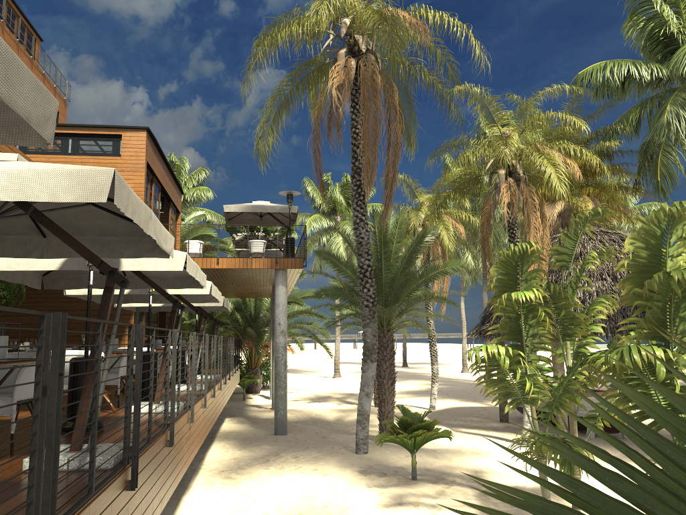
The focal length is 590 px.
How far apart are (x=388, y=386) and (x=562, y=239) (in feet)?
25.0

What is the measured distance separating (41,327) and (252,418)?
738 inches

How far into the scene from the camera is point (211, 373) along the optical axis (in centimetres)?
1106

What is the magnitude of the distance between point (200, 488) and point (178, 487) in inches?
17.4

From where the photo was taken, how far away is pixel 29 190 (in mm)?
3411

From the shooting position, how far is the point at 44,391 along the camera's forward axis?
2612mm

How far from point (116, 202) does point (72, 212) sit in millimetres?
2090

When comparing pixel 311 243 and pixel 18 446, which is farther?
pixel 311 243

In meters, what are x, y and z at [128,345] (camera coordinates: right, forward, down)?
(-1.55, 4.28, 0.72)

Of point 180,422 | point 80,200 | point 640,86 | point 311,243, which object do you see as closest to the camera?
point 80,200

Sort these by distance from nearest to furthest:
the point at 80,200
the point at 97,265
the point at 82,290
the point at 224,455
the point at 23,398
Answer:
the point at 80,200 < the point at 97,265 < the point at 23,398 < the point at 82,290 < the point at 224,455

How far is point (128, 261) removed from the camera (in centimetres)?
670

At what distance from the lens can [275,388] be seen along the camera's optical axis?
688 inches

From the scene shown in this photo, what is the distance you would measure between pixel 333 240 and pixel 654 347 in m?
45.1

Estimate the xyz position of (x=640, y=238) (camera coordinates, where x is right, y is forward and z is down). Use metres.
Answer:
(2.98, 5.97, -0.08)

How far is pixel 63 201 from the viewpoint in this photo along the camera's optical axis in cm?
343

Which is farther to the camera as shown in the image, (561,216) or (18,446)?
(561,216)

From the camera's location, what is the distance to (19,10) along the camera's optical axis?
3130 centimetres

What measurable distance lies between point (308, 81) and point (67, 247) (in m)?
12.2

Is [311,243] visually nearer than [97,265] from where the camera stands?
No

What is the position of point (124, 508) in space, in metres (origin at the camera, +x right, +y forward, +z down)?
(-1.49, 4.05, 1.79)

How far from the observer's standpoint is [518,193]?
1623 centimetres

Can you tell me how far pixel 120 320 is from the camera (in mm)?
16497
